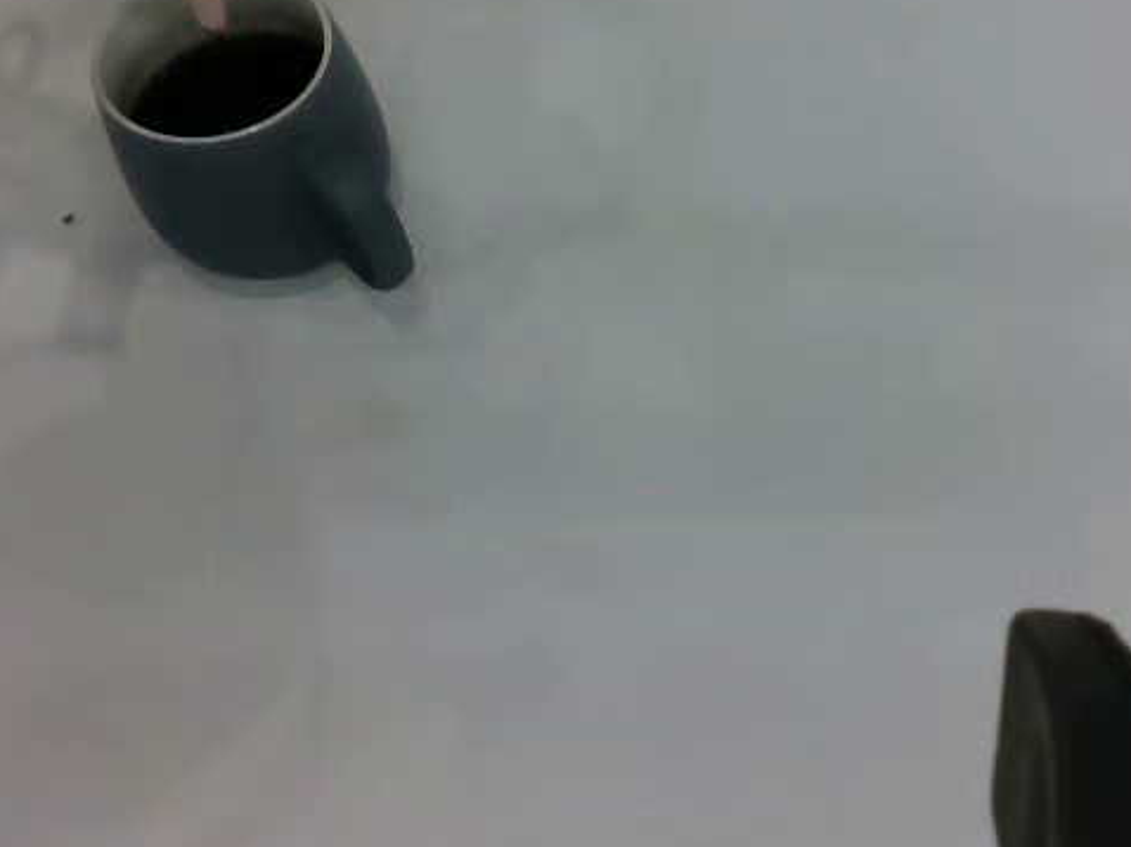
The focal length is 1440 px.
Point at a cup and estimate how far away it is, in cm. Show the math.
Position in the image: (237, 173)
Endpoints: (126, 184), (377, 105)
Apparent size = sqrt((377 - 126)^2 + (184 - 105)^2) = 263 px
Physical size ≈ 9.3 cm
Depth = focal length * physical size / apparent size = 1440 * 9.3 / 263 = 50.9 cm
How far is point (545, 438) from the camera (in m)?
0.515
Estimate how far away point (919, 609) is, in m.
0.485
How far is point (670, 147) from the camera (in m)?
0.580
